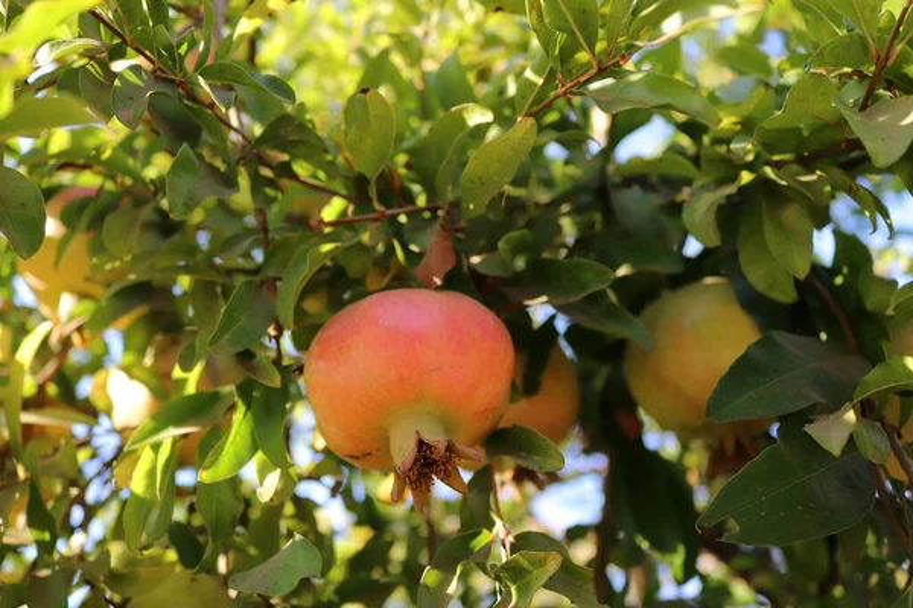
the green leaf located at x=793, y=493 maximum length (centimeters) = 7
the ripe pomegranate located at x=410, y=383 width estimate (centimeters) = 8
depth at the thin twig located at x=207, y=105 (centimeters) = 62
